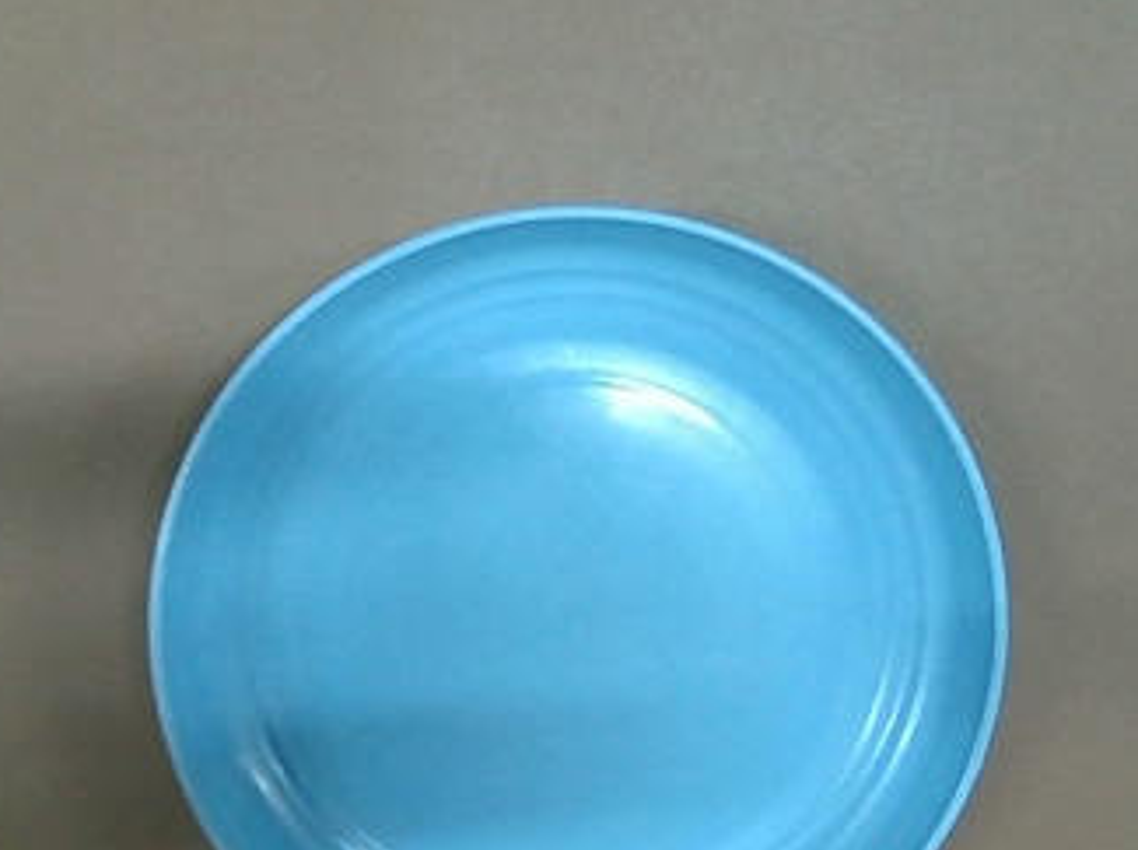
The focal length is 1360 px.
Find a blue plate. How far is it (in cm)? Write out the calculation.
Location: (579, 620)
Edge pixels: (152, 624), (1006, 624)
Size in the image = 1006 - 152 = 854 px
Physical size ~ 19.7 cm
Distance = focal length * physical size / size in the image = 1360 * 19.7 / 854 = 31.4 cm
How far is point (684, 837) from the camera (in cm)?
33.8
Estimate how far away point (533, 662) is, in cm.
33.4
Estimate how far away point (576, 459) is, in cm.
32.8
